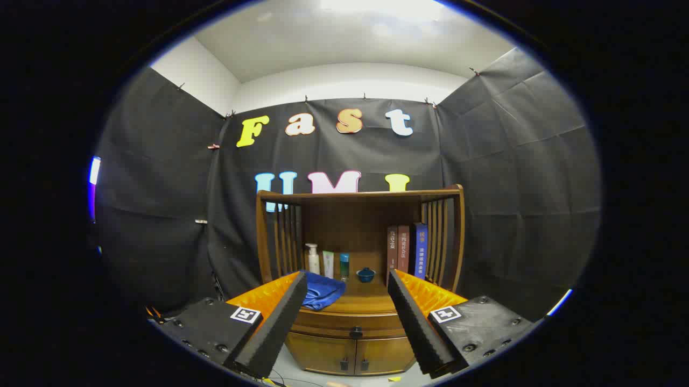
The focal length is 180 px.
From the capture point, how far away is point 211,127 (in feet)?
3.489

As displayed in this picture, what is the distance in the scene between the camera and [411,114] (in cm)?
130.6

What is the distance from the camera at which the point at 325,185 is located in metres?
1.152

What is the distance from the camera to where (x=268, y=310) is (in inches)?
2.92

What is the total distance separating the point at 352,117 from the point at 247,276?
5.458 feet

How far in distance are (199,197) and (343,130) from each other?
4.131 feet

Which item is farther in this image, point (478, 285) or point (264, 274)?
point (478, 285)

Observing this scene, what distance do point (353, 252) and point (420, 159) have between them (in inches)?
35.87

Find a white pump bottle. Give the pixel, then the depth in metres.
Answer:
[313,259], 0.664 metres

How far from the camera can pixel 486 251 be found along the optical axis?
71.3cm

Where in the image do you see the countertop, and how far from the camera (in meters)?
[371, 301], 0.466 meters

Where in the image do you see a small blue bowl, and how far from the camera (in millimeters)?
(366,274), 615 millimeters

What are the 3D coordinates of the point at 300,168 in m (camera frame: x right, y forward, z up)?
(-0.339, 1.185, 0.261)

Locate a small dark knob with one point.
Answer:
[355,332]

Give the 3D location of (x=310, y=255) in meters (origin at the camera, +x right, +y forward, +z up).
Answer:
(-0.152, 0.670, -0.254)

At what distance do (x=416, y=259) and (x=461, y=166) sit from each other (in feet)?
2.935

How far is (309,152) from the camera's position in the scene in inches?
47.76

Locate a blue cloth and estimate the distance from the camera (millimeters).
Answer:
[322,290], 452 millimeters

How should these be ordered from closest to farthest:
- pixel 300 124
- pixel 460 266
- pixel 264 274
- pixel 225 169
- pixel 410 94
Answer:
pixel 460 266 < pixel 264 274 < pixel 225 169 < pixel 300 124 < pixel 410 94

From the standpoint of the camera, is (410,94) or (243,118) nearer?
(243,118)

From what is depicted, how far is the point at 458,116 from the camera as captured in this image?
105.2 centimetres

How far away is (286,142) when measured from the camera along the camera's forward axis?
4.051 ft
